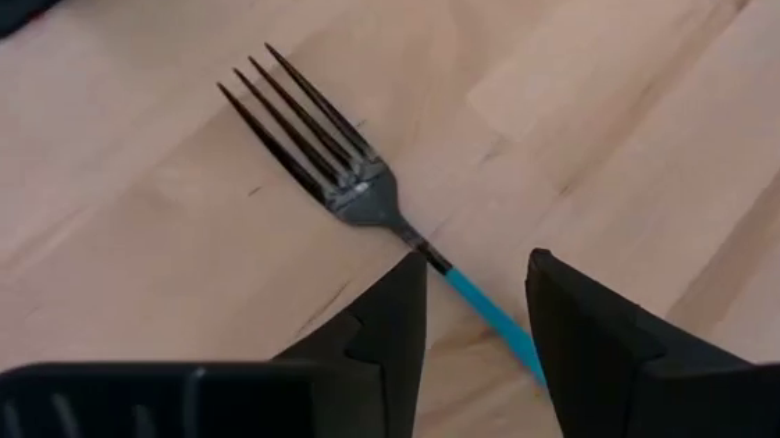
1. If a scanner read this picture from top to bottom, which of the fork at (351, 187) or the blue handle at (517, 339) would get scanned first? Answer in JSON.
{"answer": "the fork"}
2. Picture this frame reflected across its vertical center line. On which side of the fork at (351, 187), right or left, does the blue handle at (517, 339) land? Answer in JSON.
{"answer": "left"}
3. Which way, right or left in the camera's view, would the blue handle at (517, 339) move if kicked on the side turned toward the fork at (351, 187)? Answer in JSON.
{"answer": "right"}
